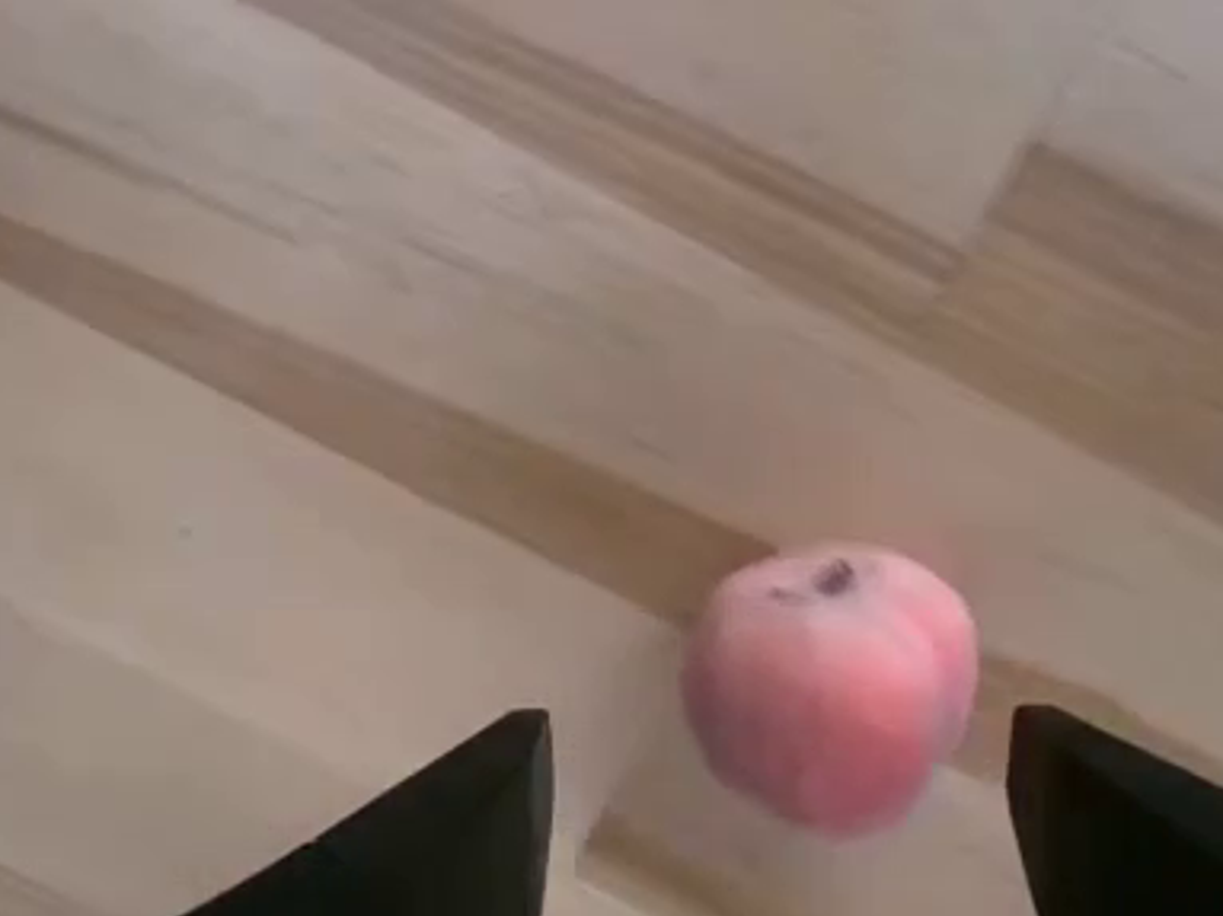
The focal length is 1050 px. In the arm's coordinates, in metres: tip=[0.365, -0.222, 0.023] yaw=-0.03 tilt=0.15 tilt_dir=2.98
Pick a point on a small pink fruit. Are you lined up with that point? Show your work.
Small pink fruit: pixel (828, 665)
Going straight down, the gripper lands at: (797, 744)
Gap right in the picture: about 0.003 m
Gap up in the picture: about 0.009 m
Picture right, in the arm's axes = (cos(yaw), sin(yaw)) = (cos(-0.03), sin(-0.03)) = (1.000, -0.030)
Picture up, in the arm's axes = (-sin(yaw), cos(yaw)) = (0.030, 1.000)
Move = gap right * picture right + gap up * picture up = 0.003 * (1.000, -0.030) + 0.009 * (0.030, 1.000) = (0.003, 0.009) m
Goal = tip + move = (0.365, -0.222) + (0.003, 0.009) = (0.368, -0.213) m
Distance to move = sqrt(0.003^2 + 0.009^2) = 0.009 m
Lined up (within 0.02 m)? 0.009 < 0.02, so yes
